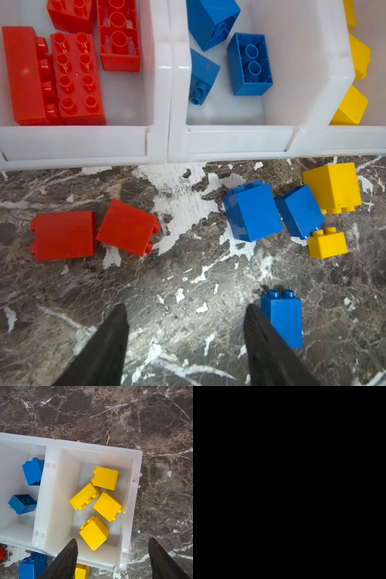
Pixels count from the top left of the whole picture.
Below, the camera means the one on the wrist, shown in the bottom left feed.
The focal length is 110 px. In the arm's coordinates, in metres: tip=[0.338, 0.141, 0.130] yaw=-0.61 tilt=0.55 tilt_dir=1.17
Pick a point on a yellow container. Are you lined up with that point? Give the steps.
Yellow container: at (97, 454)
Spot straight below the gripper: (117, 517)
Offset right in the image ≈ -0.025 m
Offset up in the image ≈ 0.091 m
Image right, in the arm's axes = (cos(yaw), sin(yaw)) = (cos(-0.61), sin(-0.61)) = (0.820, -0.573)
Image up, in the arm's axes = (-sin(yaw), cos(yaw)) = (0.573, 0.820)
Move = offset right * image right + offset up * image up = -0.025 * (0.820, -0.573) + 0.091 * (0.573, 0.820) = (0.032, 0.089) m
Target = tip + move = (0.338, 0.141) + (0.032, 0.089) = (0.370, 0.230) m
Length of the move = sqrt(0.032^2 + 0.089^2) = 0.095 m
Lined up (within 0.02 m)? 0.095 >= 0.02, so no
